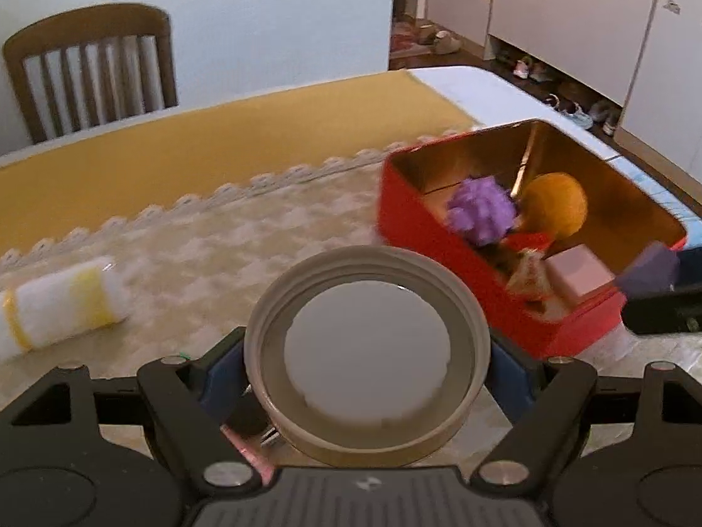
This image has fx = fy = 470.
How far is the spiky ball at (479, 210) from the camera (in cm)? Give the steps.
Physical size ≈ 5.1 cm
Edge pixels: (455, 189), (507, 234)
Apparent size = √((507 - 455)² + (234 - 189)²) = 69 px
Distance = focal length × physical size / apparent size = 470 × 5.1 / 69 = 34.7 cm
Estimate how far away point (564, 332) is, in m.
0.244
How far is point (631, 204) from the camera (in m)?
0.349
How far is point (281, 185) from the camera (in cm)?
41.3
